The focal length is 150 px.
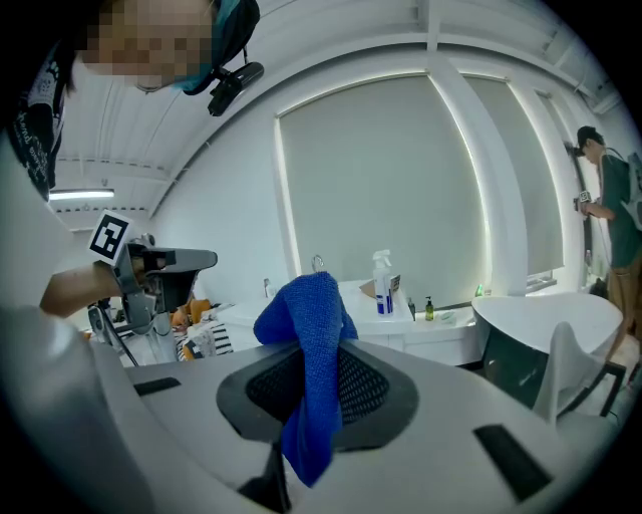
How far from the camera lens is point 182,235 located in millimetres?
1871

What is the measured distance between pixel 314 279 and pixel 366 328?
0.46 meters

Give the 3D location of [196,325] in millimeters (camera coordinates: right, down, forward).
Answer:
(-1138, 582, 1104)

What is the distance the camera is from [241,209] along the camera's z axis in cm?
130.4

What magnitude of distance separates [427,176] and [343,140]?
0.72 m

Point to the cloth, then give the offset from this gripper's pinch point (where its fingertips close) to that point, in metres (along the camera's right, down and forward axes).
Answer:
[307,330], offset (-0.001, -0.011, -0.019)

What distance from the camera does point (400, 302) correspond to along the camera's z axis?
22.85 inches

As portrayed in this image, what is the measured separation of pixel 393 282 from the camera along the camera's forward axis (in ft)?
2.15

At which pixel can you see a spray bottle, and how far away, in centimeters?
(381, 283), 51.6 centimeters

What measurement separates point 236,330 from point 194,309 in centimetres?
130.5

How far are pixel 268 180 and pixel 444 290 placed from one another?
5.466 feet

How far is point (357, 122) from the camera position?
38.58 inches

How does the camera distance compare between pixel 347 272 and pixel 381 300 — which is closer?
pixel 381 300

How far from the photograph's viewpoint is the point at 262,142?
1.16m

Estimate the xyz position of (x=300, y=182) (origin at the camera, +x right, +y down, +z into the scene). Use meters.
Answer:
(-0.171, -0.697, 1.223)

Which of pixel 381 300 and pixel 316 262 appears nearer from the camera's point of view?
pixel 381 300

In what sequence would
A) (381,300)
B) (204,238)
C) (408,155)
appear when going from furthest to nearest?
(204,238) → (408,155) → (381,300)

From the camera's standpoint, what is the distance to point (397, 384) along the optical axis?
47 millimetres

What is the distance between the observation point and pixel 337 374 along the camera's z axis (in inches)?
3.20
